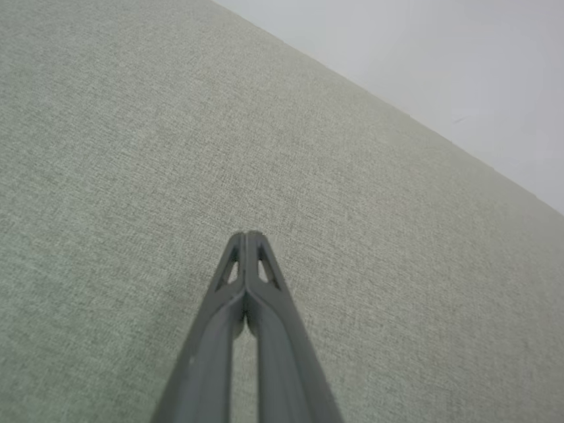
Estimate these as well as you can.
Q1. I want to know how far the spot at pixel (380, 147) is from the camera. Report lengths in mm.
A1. Estimated at 281 mm.

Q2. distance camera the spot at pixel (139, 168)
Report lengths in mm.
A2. That's 151 mm.

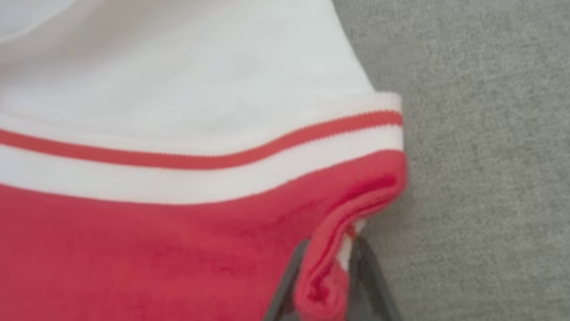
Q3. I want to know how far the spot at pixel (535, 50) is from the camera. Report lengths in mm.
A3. Estimated at 128 mm.

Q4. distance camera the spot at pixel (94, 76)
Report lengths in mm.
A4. That's 174 mm.

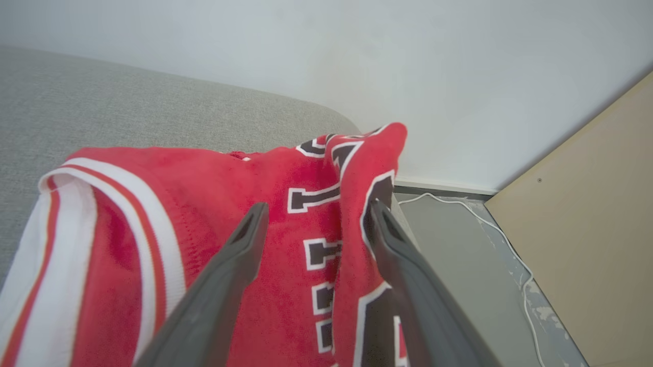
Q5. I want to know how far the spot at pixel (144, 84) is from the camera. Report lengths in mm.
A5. Estimated at 224 mm.

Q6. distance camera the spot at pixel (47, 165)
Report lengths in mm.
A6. That's 141 mm.

